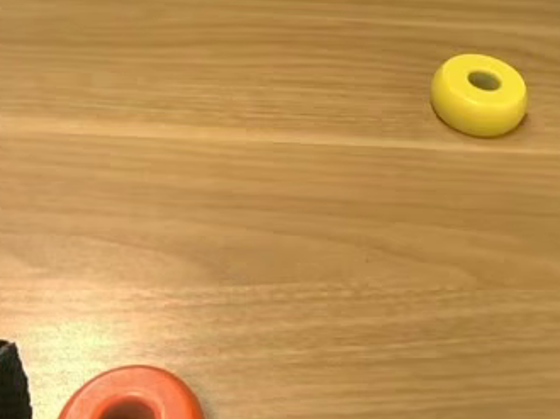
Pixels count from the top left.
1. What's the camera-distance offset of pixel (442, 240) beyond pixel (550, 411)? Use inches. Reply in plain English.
Relative to pixel (550, 411), pixel (442, 240) is further back by 1.9in.
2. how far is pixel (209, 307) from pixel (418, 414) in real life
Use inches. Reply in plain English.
The 3D distance between pixel (418, 414) and pixel (209, 307) comes to 3.2in.
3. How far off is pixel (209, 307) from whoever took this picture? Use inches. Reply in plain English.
Along the camera's viewing axis, pixel (209, 307) is 9.7in out.
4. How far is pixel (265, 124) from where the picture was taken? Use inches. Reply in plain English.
The estimated depth of pixel (265, 124) from the camera is 12.4in.
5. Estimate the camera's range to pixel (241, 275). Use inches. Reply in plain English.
Pixel (241, 275) sits 10.2in from the camera.
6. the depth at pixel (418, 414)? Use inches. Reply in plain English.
The camera is separated from pixel (418, 414) by 8.8in.
